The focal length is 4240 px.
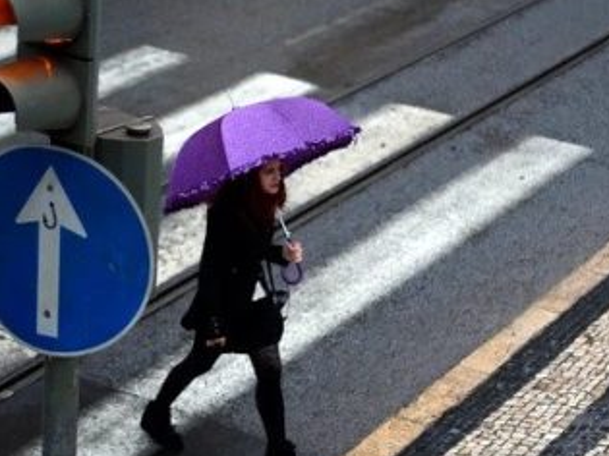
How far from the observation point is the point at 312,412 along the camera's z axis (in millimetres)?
21637

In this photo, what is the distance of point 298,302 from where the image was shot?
24.1 m

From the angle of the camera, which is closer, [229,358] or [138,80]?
[229,358]

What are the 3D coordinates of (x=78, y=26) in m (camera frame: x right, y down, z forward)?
(-0.66, -0.59, 12.31)

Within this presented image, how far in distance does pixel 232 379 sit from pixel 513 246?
391 cm

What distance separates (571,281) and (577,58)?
7.92 meters

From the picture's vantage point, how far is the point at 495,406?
2155 centimetres

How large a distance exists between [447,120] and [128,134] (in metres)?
16.9

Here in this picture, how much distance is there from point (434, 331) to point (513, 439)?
2.76 metres

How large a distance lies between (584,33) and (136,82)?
14.9 ft

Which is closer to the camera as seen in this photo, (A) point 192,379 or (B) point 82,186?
(B) point 82,186

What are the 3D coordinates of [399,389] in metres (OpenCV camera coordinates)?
(0.49, 0.84, 22.14)

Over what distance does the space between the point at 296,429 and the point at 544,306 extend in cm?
305

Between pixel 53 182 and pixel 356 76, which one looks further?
pixel 356 76

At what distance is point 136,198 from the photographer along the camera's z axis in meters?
12.8

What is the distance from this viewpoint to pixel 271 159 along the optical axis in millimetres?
18830

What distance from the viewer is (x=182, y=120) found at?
29.1 meters

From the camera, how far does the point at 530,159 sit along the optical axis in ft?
93.3

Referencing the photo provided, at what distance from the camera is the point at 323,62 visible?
3168 centimetres

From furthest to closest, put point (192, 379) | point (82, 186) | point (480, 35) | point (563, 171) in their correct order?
1. point (480, 35)
2. point (563, 171)
3. point (192, 379)
4. point (82, 186)

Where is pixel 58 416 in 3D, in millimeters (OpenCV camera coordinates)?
(-757, 581, 13067)

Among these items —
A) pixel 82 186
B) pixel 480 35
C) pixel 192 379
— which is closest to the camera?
pixel 82 186

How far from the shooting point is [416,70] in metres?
31.6
